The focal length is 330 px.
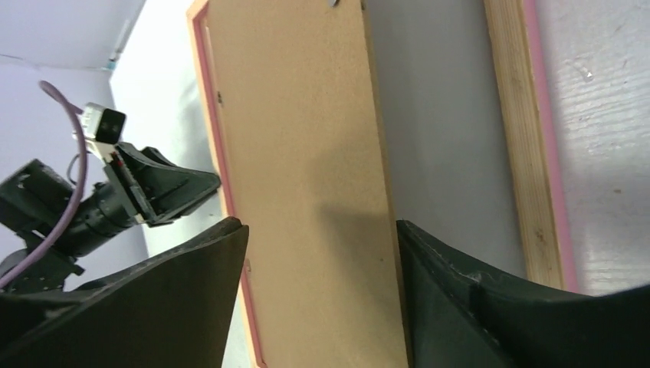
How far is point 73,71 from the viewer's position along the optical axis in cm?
74.9

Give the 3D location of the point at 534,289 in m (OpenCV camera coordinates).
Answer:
(0.045, 0.023, 0.070)

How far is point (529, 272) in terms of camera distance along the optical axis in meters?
0.161

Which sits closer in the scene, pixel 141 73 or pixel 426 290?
pixel 426 290

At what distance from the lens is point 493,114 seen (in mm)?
179

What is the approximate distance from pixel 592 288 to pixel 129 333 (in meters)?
0.193

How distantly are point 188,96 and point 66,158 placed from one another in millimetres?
453

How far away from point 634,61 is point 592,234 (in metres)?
0.077

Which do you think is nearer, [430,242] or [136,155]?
[430,242]

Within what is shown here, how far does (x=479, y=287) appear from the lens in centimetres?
7.1

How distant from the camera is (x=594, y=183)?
152mm

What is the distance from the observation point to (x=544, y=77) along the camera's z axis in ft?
0.517

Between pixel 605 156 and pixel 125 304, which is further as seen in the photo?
pixel 605 156

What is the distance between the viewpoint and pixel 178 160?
0.533 m

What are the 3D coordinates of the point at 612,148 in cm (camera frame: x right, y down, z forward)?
(12.8, -1.6, 14.5)

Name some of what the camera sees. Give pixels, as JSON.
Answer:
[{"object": "grey strip", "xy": [444, 138]}]

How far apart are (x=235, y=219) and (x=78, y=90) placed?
0.835m

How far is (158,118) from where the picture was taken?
0.578 meters
